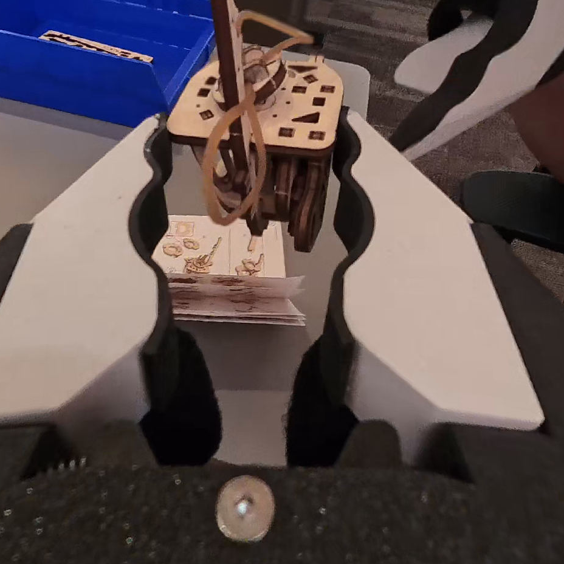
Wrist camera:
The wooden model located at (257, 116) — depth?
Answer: About 11.2 cm from the camera.
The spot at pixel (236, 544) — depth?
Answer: About 5.5 cm from the camera.
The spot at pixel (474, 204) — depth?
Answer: About 46.3 cm from the camera.
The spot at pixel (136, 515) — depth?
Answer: About 5.5 cm from the camera.
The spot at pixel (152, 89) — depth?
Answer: About 46.9 cm from the camera.
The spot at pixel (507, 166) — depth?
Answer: About 159.5 cm from the camera.
